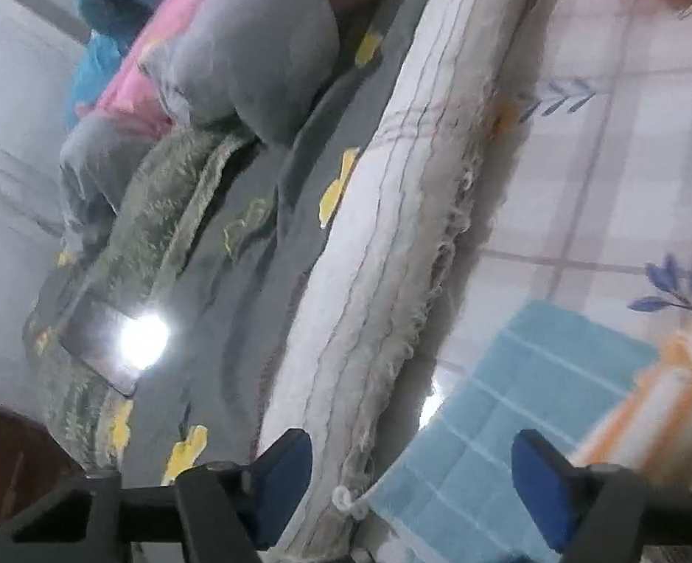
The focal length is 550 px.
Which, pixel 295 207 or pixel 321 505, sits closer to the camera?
pixel 321 505

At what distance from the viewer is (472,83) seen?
333 mm

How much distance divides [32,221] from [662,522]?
126.44 inches

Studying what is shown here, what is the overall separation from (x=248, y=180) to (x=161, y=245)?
130 millimetres

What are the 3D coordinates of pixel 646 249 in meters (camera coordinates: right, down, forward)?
(0.137, -0.017, 0.226)

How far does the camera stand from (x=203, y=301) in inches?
20.83

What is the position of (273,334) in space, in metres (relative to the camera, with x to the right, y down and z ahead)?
(-0.047, 0.034, 0.352)

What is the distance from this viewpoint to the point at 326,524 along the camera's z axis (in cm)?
26.2

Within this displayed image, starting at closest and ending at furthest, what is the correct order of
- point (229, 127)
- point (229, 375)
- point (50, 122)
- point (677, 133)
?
point (677, 133)
point (229, 375)
point (229, 127)
point (50, 122)

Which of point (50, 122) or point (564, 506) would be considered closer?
point (564, 506)

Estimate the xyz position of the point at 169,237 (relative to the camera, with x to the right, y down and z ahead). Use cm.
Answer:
(-21.2, -5.5, 63.7)

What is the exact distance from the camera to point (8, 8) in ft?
8.15

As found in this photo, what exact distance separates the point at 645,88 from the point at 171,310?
488mm

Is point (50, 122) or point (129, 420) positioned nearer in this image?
point (129, 420)

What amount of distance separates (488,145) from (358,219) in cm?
10.1

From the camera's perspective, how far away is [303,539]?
25.5cm

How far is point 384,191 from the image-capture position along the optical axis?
0.31m

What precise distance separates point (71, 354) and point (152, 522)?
631mm

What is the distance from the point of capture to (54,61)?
2713mm

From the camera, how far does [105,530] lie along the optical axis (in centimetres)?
6.8

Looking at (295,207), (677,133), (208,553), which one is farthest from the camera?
(295,207)

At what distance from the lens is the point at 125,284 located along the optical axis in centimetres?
63.0

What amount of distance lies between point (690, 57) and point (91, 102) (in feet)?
5.94
